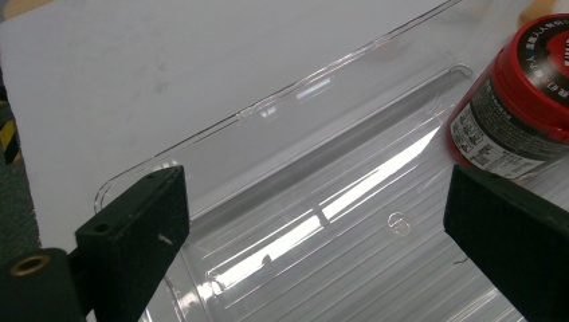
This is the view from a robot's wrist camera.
Operator: Depth to the jar at (524, 94), please. (Unit: cm) Round it.
Robot: It's roughly 13 cm from the lens.
Operator: So how far away from us is the spot at (328, 52) in this picture in cm? Round it.
Robot: 25 cm or so.
Operator: What's the range from the camera to the spot at (215, 95) in cm? Round it.
Robot: It's about 24 cm away.
